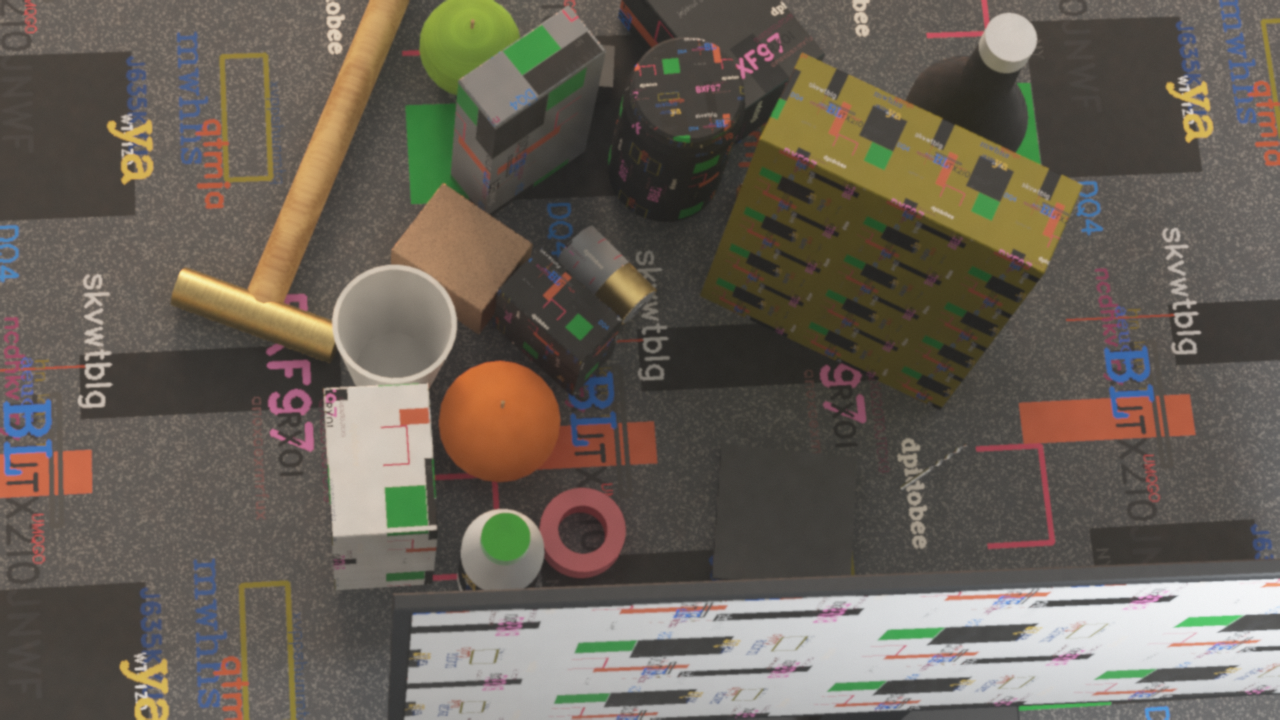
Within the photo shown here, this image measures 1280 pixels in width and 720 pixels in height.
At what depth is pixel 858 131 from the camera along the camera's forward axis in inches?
58.93

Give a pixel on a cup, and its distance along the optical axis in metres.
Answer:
(394, 326), 1.720 metres

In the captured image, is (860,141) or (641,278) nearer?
(860,141)

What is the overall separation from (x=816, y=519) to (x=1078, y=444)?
18.8 cm

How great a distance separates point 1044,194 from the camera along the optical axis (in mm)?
1497

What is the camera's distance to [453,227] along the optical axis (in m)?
1.706

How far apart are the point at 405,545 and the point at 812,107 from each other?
357 millimetres

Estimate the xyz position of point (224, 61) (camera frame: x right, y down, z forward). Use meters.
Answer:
(-0.281, -0.202, 1.777)

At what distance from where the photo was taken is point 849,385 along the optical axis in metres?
1.754

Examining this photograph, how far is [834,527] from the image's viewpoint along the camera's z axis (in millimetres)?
1719

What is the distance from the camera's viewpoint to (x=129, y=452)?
5.554 ft

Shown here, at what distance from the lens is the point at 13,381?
1.699 metres

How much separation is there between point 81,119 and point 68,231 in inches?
3.13

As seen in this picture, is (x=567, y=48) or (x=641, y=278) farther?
(x=641, y=278)

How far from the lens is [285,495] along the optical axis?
169.5 centimetres

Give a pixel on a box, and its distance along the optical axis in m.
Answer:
[525, 112], 1.616 m

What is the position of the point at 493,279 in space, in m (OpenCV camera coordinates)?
(-0.095, -0.052, 1.698)

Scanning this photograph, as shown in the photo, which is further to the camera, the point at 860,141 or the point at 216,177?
the point at 216,177

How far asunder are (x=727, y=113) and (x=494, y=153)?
0.148m
